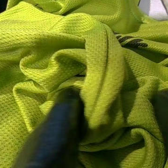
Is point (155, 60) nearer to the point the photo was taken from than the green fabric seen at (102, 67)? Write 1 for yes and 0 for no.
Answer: 0
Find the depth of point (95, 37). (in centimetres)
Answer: 8.9 centimetres.
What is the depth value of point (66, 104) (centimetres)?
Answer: 7.7 centimetres.
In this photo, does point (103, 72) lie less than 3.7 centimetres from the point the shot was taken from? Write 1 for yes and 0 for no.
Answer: 0
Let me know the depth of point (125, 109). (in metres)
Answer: 0.086 metres.
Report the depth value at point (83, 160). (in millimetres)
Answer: 87 millimetres.
